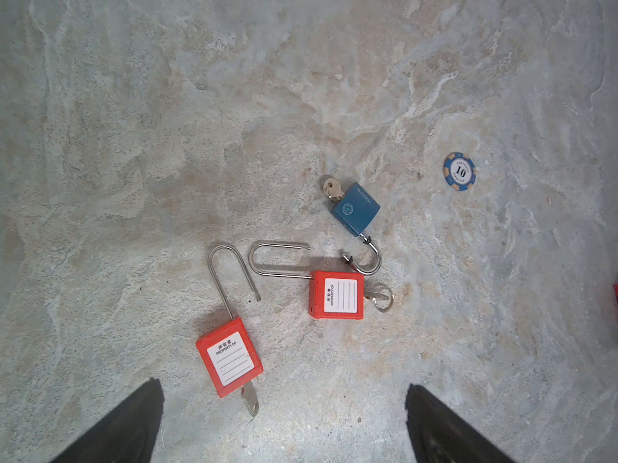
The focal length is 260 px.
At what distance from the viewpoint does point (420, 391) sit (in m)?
0.088

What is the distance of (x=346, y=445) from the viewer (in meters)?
0.231

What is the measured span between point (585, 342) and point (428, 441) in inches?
15.08

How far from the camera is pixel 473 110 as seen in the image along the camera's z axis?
13.01 inches

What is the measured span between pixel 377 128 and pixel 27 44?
1.052 feet

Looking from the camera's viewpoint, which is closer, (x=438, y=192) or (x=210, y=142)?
(x=210, y=142)

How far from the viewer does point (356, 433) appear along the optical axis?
0.235 meters

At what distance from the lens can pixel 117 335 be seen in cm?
18.9

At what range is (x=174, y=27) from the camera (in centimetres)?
23.9

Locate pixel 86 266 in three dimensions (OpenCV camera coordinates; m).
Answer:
(-0.179, 0.026, 0.190)

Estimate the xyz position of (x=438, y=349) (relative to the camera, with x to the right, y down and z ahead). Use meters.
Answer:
(0.130, 0.113, 0.273)

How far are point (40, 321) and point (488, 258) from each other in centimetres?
42.4

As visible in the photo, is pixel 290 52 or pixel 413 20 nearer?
pixel 290 52

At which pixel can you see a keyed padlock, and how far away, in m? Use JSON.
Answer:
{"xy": [229, 357], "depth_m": 0.193}

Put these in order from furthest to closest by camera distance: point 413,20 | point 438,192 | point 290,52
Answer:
point 413,20
point 438,192
point 290,52

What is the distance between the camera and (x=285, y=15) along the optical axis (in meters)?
0.275

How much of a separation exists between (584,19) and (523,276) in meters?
0.351

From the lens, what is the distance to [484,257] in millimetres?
305
